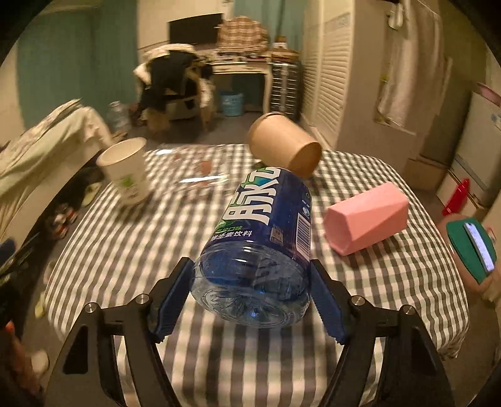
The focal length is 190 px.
**Give three numbers, x, y, z, in cm: the position of the blue drink bottle relative to the camera, with axes x right, y down, z forward.**
(0.5, 1.4, 9.6)

